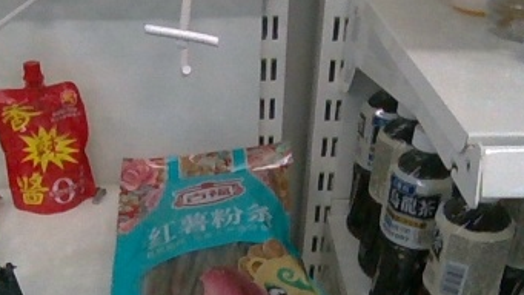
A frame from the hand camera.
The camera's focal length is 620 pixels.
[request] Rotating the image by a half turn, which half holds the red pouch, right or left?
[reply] right
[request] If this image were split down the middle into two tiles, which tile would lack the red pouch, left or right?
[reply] right
